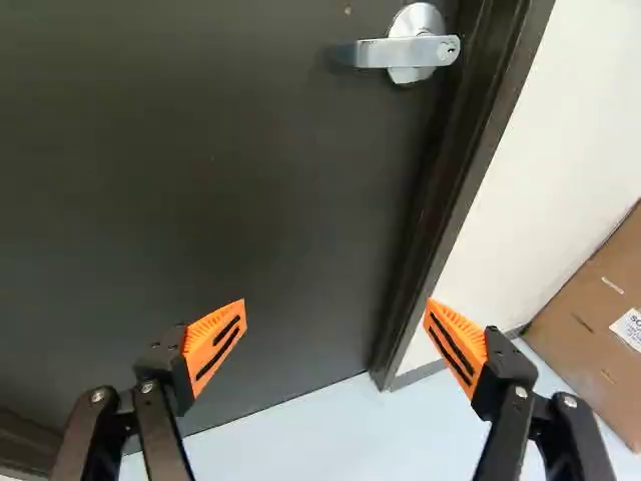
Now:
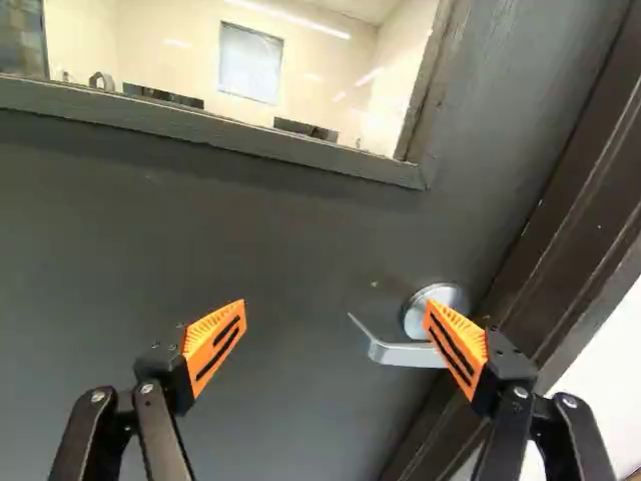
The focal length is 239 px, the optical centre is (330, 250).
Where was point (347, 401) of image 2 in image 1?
[351, 179]
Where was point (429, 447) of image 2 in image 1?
[429, 208]
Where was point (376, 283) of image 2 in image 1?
[349, 9]
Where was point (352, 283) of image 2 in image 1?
[325, 10]
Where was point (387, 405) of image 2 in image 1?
[387, 180]
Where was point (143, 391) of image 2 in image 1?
on the gripper
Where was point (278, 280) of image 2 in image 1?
[251, 14]
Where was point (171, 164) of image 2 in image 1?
out of view
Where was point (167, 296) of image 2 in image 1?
[148, 54]
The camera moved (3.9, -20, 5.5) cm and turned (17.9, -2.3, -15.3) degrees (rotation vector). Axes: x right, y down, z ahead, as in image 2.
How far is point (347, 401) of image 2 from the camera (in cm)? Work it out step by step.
Match in image 1: (351, 179)
Lens distortion: small
Corrected for the turn = (351, 179) rotated by (-17.9, 2.3, 15.3) degrees = (367, 264)
Shift in y = 264 − 401 = -137 px
Pixels from centre = 264 − 250 = 14 px
Depth = (focal length × move down − pixels from centre × move ahead) ÷ shift = (239 × (-20) − 14 × 5.5) ÷ (-137) = (-4780 − 77) ÷ (-137) = -4857 ÷ (-137) = 35.5 cm
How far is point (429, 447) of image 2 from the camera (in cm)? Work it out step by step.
Match in image 1: (429, 208)
Lens distortion: small
Corrected for the turn = (429, 208) rotated by (-17.9, 2.3, 15.3) degrees = (439, 312)
Shift in y = 312 − 447 = -135 px
Pixels from centre = 312 − 250 = 62 px
Depth = (focal length × move down − pixels from centre × move ahead) ÷ shift = (239 × (-20) − 62 × 5.5) ÷ (-135) = (-4780 − 341) ÷ (-135) = -5121 ÷ (-135) = 37.9 cm
